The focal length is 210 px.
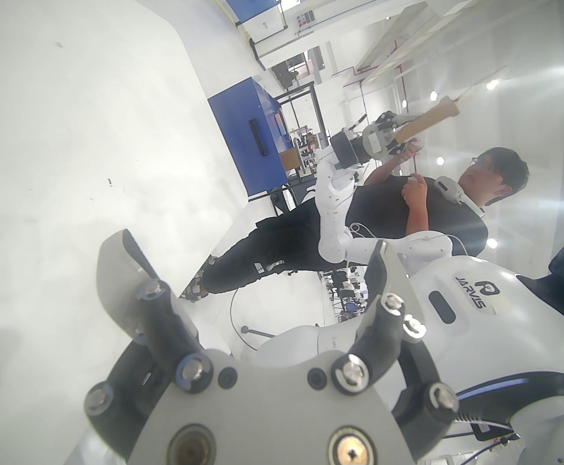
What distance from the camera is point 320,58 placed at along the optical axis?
6007mm

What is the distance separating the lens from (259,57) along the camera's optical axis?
5359 millimetres

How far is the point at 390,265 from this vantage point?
0.342 feet

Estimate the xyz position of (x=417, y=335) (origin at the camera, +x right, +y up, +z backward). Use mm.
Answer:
(55, -39, -77)

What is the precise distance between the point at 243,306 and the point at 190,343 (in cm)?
196.3

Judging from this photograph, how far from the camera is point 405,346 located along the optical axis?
78mm

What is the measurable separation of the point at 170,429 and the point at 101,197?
32.9 centimetres

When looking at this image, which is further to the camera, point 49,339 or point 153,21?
point 153,21

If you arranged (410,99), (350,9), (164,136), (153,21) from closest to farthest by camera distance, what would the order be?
(164,136) → (153,21) → (350,9) → (410,99)

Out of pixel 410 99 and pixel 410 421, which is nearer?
pixel 410 421

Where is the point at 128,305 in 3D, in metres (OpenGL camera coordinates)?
(-0.053, -0.027, -0.075)

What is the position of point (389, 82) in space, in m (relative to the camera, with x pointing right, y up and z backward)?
(3.555, 4.617, -6.226)

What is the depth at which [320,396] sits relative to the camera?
0.177 feet

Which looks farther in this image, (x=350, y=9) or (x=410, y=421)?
(x=350, y=9)

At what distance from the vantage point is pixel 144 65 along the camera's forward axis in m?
0.431

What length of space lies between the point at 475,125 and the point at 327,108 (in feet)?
13.004

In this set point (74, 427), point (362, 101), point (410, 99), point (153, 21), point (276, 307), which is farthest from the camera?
point (362, 101)

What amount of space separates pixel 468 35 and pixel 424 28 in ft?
3.299

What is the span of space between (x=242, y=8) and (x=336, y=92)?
144.80 inches

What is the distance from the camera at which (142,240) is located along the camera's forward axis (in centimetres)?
32.4

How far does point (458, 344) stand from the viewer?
314 mm

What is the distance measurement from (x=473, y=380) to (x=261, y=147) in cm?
82.4

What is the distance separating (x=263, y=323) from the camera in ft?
7.041
